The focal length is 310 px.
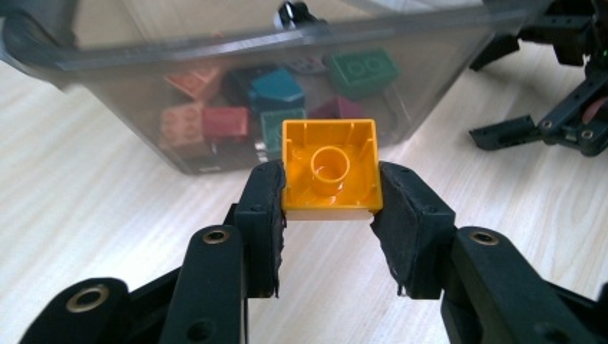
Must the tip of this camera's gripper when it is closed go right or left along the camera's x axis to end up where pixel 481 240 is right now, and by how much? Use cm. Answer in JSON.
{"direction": "right", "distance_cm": 3.0}

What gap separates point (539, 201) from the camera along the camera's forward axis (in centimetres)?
23.0

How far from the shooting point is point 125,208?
223 mm

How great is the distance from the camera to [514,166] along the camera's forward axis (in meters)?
0.243

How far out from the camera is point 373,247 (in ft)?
0.698

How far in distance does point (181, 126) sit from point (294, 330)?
0.137m

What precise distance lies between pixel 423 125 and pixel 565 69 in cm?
16.1

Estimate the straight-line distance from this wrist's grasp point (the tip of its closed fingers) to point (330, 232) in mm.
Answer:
109

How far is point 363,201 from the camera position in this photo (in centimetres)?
10.2

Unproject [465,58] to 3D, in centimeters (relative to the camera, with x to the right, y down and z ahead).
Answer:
(8.4, -6.0, 16.2)

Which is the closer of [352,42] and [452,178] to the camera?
[352,42]

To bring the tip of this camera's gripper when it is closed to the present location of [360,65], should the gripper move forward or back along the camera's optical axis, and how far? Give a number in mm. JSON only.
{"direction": "forward", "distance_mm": 35}

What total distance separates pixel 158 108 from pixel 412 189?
0.129 m

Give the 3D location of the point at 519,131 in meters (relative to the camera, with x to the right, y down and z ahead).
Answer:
(0.151, -0.029, 0.217)

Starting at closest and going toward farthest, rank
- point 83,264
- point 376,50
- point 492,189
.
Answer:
point 376,50, point 83,264, point 492,189

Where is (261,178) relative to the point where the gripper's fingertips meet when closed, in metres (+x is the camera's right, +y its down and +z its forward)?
(-0.022, -0.006, -0.023)

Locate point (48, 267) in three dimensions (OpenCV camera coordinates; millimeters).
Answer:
(-169, 63, 204)

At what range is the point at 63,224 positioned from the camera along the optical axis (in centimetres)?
21.7

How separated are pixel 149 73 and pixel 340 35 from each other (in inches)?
2.94

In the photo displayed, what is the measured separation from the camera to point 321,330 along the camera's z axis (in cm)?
18.9

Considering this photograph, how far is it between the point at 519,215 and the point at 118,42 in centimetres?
30.0

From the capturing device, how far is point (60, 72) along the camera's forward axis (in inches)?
4.45

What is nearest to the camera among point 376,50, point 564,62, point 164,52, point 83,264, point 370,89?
point 164,52

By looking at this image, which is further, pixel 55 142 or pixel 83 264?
pixel 55 142

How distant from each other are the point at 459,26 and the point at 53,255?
271mm

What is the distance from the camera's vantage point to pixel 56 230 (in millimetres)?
215

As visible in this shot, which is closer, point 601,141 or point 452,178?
point 601,141
